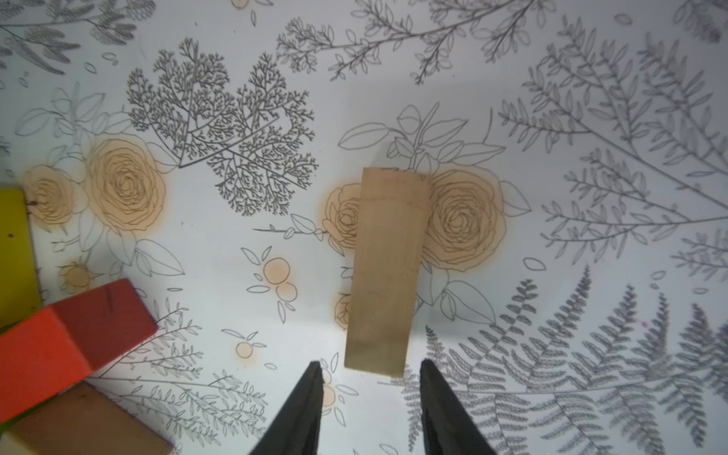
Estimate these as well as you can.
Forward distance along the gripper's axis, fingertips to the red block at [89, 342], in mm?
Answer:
9 millimeters.
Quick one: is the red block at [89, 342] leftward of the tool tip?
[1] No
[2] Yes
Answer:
[2]
